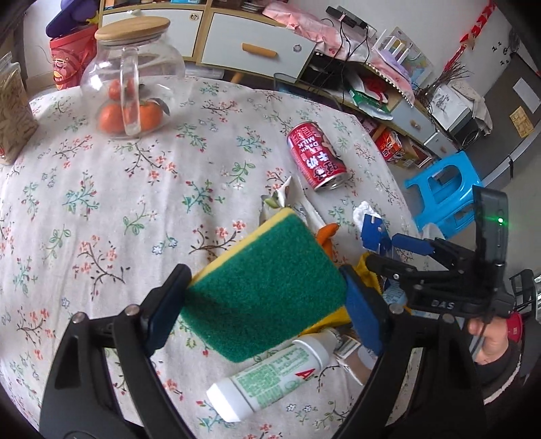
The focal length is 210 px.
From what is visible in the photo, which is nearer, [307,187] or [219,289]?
[219,289]

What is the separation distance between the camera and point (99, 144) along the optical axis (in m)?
0.175

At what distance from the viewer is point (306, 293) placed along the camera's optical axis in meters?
0.093

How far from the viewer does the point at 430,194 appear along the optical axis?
2.768ft

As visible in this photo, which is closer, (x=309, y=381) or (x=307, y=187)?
(x=309, y=381)

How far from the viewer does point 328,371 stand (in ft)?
0.499

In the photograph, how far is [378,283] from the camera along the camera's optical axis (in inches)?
7.54

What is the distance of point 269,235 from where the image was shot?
9.2cm

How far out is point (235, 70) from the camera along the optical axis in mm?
615

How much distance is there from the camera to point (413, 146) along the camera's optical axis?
112.4 cm

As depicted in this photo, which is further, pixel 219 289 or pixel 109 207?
pixel 109 207

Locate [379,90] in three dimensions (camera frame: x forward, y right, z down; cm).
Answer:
(81.1, 60.3, -62.9)

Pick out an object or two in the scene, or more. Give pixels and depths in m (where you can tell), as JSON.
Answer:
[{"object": "floral table", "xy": [101, 203], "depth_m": 0.152}, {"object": "blue stool", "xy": [446, 188]}, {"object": "white bottle", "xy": [270, 374], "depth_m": 0.111}]

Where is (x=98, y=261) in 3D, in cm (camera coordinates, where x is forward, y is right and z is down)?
(13.0, -13.6, 4.1)

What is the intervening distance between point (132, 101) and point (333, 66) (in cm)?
79.1

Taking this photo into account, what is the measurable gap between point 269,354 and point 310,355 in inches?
1.62

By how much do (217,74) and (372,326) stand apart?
0.835 metres

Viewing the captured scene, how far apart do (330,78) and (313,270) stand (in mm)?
849
